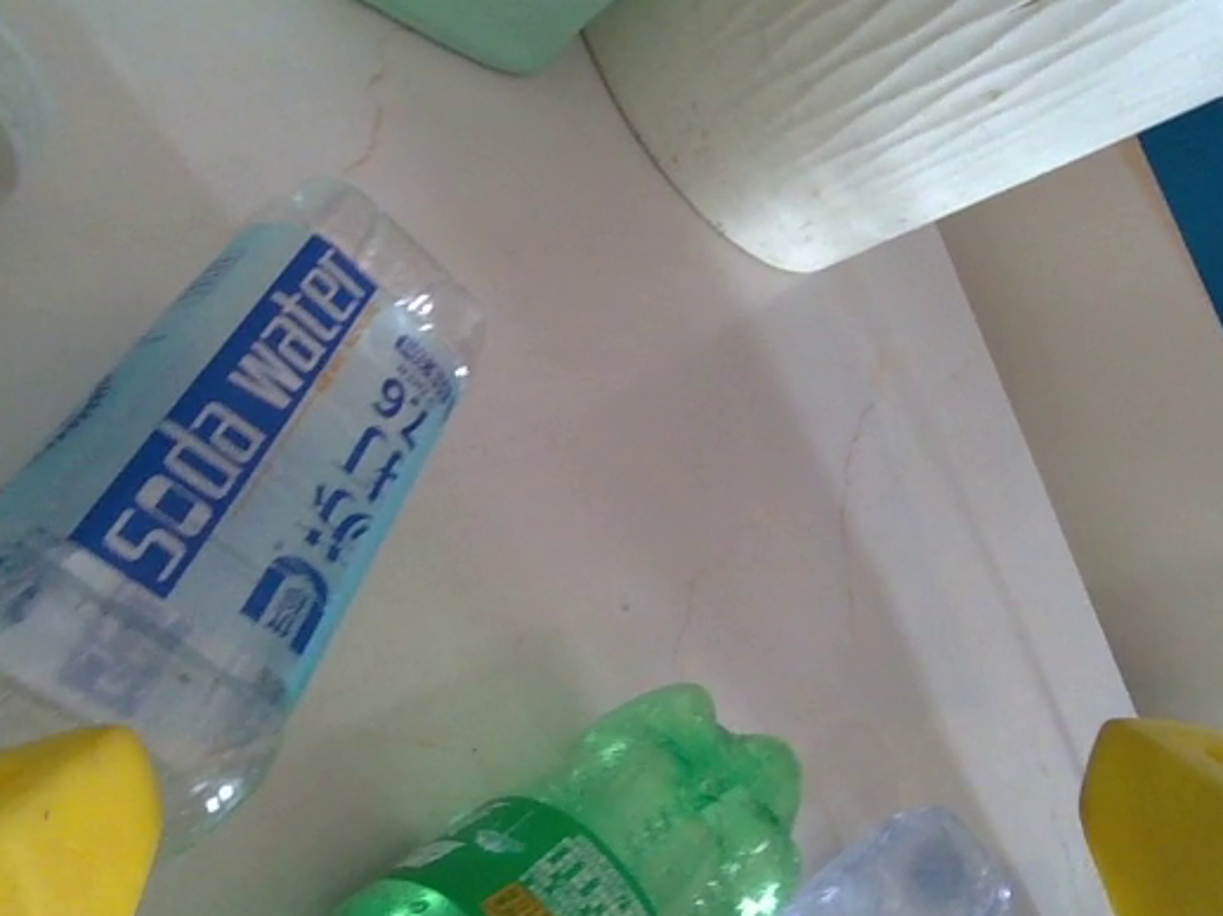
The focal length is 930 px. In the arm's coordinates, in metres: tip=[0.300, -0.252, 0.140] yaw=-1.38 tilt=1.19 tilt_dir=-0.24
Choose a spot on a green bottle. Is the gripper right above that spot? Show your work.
Green bottle: at (600, 877)
Where the gripper would land: (127, 871)
Offset right in the image ~ 0.066 m
Offset up in the image ~ 0.000 m
Image right, in the arm's axes = (cos(yaw), sin(yaw)) = (cos(-1.38), sin(-1.38)) = (0.190, -0.982)
Image up, in the arm's axes = (-sin(yaw), cos(yaw)) = (0.982, 0.190)
Move = offset right * image right + offset up * image up = 0.066 * (0.190, -0.982) + 0.000 * (0.982, 0.190) = (0.013, -0.065) m
Goal = tip + move = (0.300, -0.252) + (0.013, -0.065) = (0.313, -0.317) m
Length of the move = sqrt(0.013**2 + (-0.065)**2) = 0.066 m
Lined up (within 0.02 m)? 0.066 >= 0.02, so no
